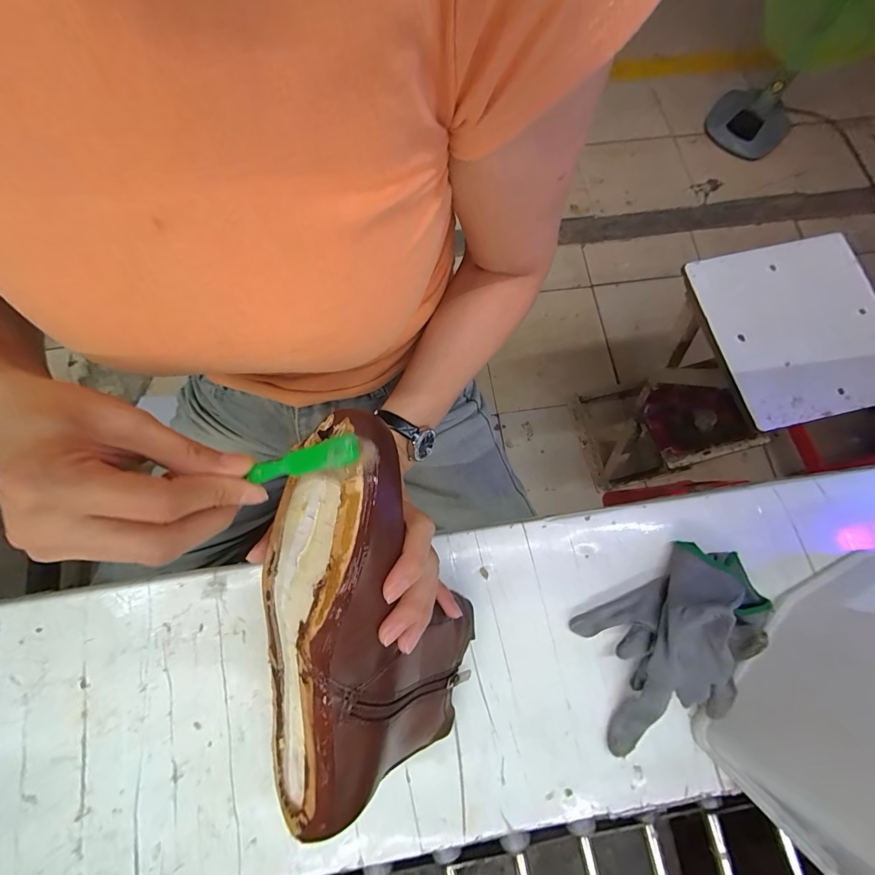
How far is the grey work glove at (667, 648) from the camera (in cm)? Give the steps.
Opposite edges: (607, 727), (773, 607)
Real span: about 16.7 cm
Apparent span = sqrt((773 - 607)^2 + (727 - 607)^2) = 205 px
Focal length: about 390 px
Distance from the camera = focal length * real span / apparent span = 390 * 16.7 / 205 = 31.8 cm
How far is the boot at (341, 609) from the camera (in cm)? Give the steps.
Opposite edges: (335, 412), (363, 811)
Real span: about 23.6 cm
Apparent span = sqrt((363 - 335)^2 + (811 - 412)^2) = 400 px
Distance from the camera = focal length * real span / apparent span = 390 * 23.6 / 400 = 23.0 cm
